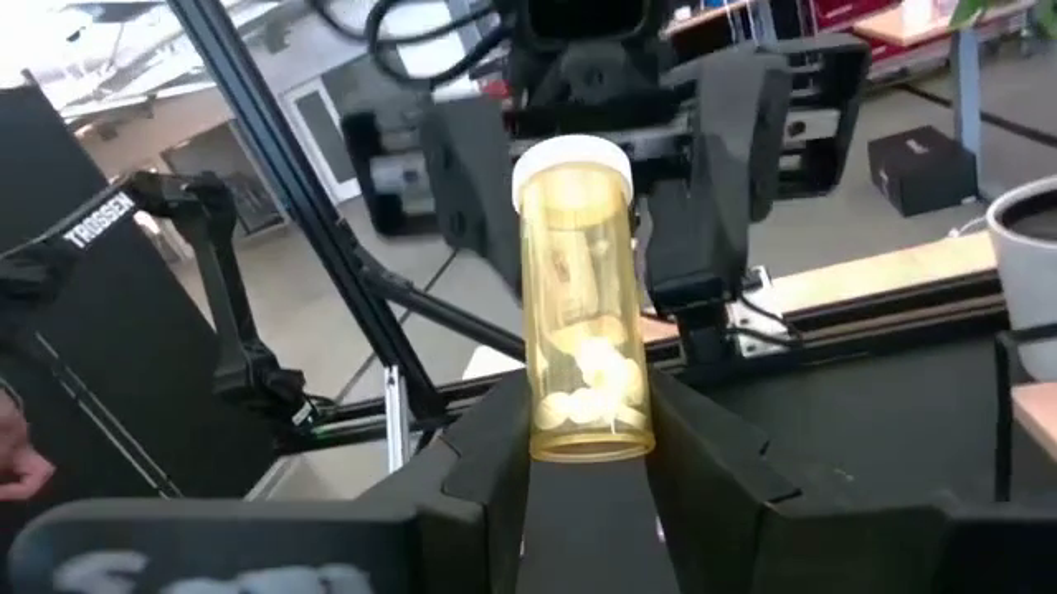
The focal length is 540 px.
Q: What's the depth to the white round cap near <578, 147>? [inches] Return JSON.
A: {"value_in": 4.5}
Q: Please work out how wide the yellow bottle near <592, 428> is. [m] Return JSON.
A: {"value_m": 0.022}
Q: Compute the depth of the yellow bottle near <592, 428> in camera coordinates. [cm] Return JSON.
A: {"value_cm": 9.0}
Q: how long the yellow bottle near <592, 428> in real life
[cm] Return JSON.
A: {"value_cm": 6.7}
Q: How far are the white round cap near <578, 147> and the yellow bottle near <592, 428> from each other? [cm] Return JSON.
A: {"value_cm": 5.9}
